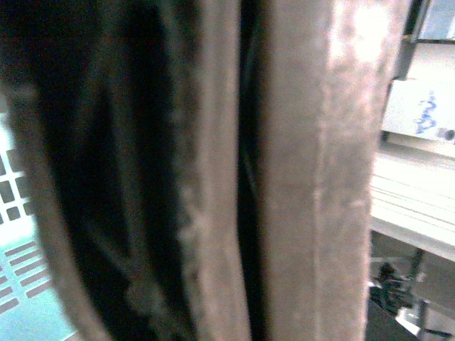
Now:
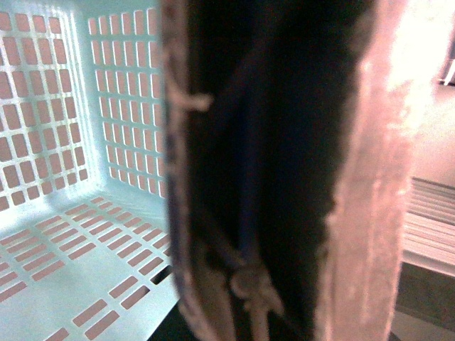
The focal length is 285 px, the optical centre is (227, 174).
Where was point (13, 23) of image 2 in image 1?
out of view
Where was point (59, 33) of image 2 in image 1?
out of view
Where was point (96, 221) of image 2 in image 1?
out of view
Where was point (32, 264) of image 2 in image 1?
out of view
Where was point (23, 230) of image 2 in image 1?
out of view
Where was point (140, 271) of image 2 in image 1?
out of view
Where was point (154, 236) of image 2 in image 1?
out of view
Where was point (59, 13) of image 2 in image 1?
out of view
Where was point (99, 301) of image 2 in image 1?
out of view
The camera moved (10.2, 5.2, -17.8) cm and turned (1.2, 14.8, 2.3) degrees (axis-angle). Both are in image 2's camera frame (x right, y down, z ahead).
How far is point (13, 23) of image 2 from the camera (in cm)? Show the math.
Match in image 1: out of view, so can't triangulate
Depth ≈ 23.5 cm
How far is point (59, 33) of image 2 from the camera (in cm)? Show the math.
Match in image 1: out of view, so can't triangulate
Depth ≈ 26.4 cm
